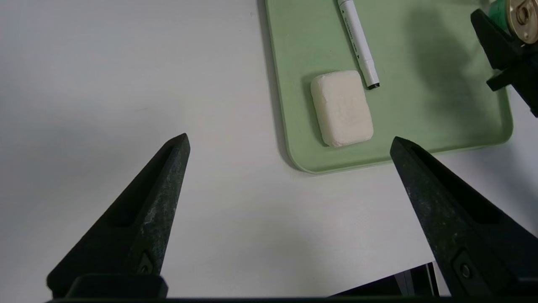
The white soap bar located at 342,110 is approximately 6 centimeters in width.
